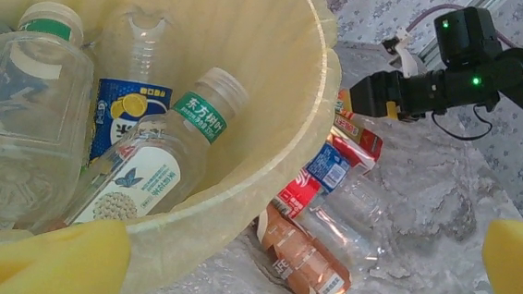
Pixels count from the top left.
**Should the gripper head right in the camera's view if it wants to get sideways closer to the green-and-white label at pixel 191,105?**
no

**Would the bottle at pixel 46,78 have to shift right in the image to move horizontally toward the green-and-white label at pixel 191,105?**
yes

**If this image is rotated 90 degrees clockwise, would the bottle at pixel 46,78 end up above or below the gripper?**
above

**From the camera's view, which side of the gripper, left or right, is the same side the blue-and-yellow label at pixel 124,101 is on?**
left

